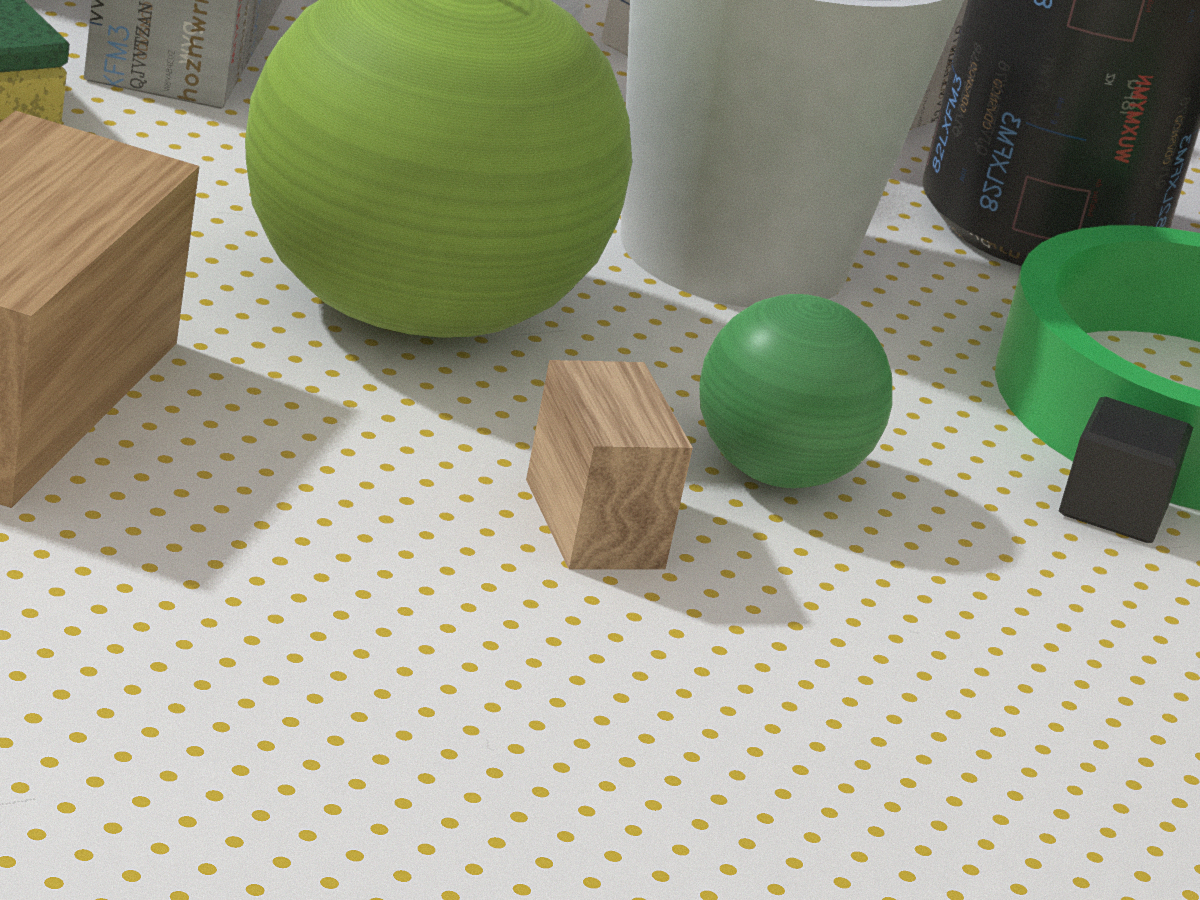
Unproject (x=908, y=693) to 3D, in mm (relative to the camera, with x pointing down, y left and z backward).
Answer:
(46, -58, -597)

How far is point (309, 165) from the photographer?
0.65 meters

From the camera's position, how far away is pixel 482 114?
63.8cm

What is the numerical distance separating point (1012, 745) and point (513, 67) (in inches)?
6.77

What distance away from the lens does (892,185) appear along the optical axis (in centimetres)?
80.0

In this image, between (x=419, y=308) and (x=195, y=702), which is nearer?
(x=195, y=702)

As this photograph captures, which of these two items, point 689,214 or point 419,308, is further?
point 689,214

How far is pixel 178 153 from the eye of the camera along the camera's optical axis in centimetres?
74.2

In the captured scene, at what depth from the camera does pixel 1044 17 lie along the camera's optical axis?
2.422 feet

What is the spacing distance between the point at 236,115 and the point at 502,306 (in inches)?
5.36

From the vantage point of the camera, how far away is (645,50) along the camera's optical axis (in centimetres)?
70.7

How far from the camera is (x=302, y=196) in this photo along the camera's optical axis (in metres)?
0.65

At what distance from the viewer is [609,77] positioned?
66.6cm

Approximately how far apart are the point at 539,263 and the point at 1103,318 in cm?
16.1

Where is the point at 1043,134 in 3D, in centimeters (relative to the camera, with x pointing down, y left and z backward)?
(-7.5, -10.5, -74.9)

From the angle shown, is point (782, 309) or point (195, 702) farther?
point (782, 309)

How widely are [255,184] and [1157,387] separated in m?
0.20
